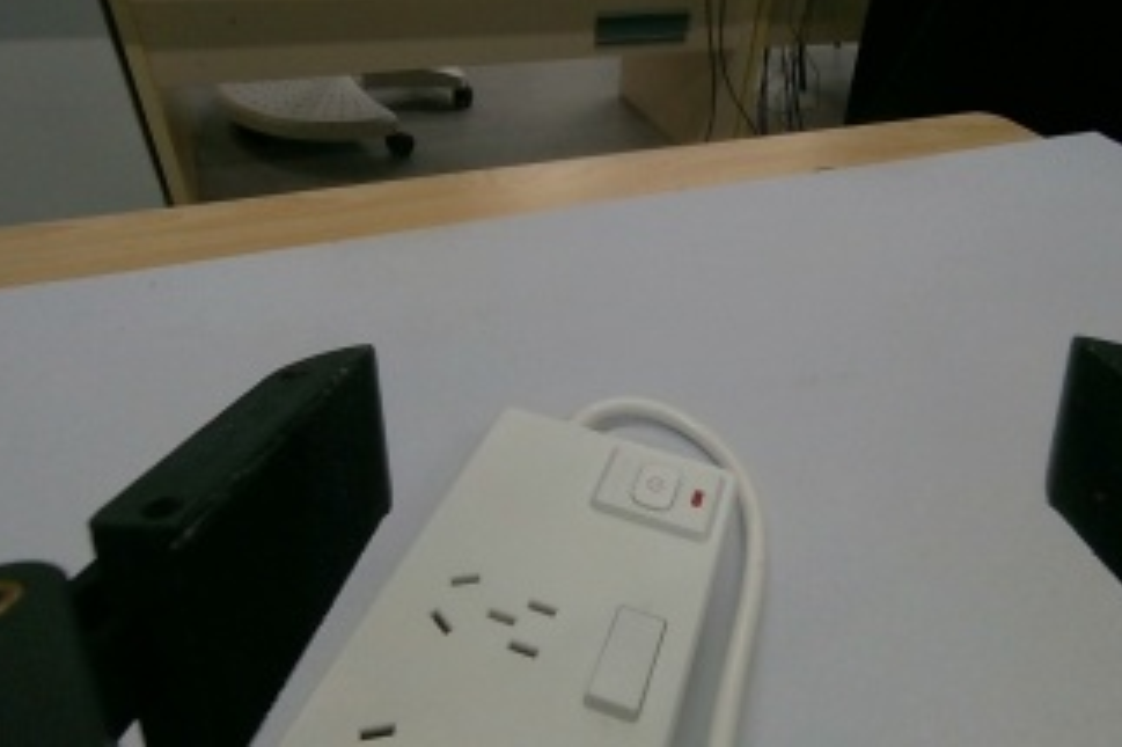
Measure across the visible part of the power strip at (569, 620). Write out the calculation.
Real span ~ 8.3 cm
Opposite edges: (396, 575), (692, 652)
Span in the image = sqrt((692 - 396)**2 + (652 - 575)**2) = 306 px
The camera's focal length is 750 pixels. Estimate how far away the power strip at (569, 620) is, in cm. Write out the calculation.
Depth = focal length * real span / span in the image = 750 * 8.3 / 306 = 20.3 cm
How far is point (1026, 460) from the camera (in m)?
0.302
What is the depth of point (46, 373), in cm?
28.3
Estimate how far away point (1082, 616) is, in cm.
24.5
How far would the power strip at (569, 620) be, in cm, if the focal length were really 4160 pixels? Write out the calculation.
Depth = focal length * real span / span in the image = 4160 * 8.3 / 306 = 112.8 cm
